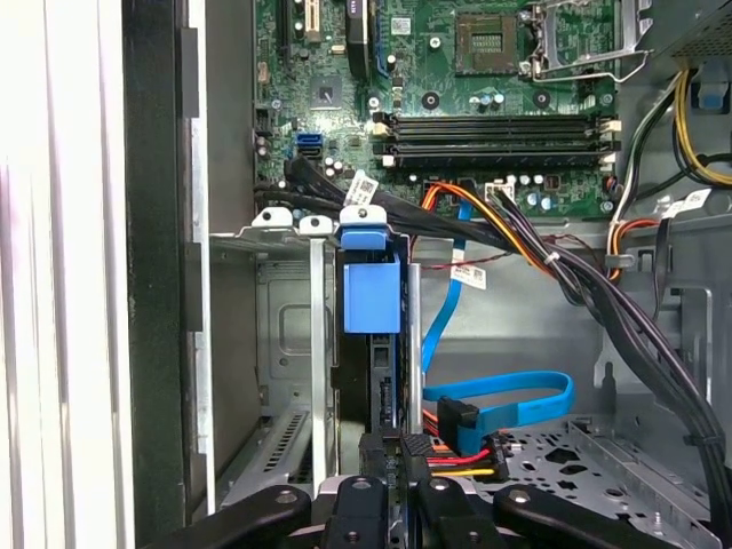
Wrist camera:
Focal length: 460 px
If I drew a straight line from the metal drive cage @ (x=286, y=343) to the point at (x=337, y=342), how long would it be? (Unit: metres)
0.158
What's the camera's distance to the red-yellow-black power plug @ (x=496, y=461)? (Unit: metres)
0.177
The disk @ (x=387, y=378): less than 0.1 meters from camera? Write 1 for yes and 0 for no.
0
Is the distance from the camera to the point at (x=471, y=464) greater than the distance to the metal drive cage @ (x=286, y=343)? Write 1 for yes and 0 for no.
0
Who is nearer to the camera, the point at (x=691, y=432) or the point at (x=25, y=245)?
point at (x=691, y=432)
